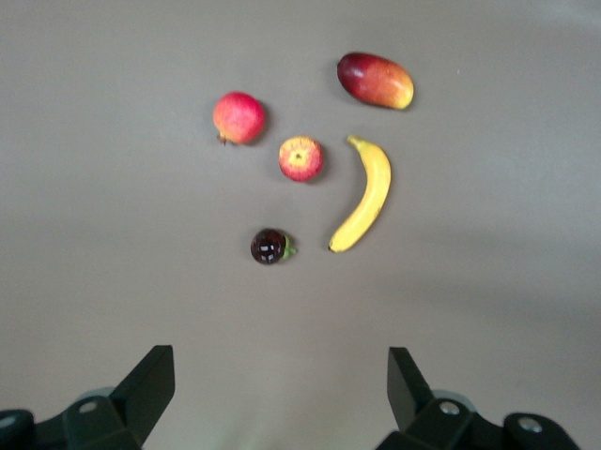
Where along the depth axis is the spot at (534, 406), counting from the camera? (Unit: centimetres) 62.2 centimetres
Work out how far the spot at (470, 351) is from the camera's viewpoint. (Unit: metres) 0.623 metres
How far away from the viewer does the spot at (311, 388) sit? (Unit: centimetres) 67.6 centimetres
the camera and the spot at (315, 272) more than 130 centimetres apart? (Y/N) N
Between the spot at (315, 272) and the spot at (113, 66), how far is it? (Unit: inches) 20.1 inches
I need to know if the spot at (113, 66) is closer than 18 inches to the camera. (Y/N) N
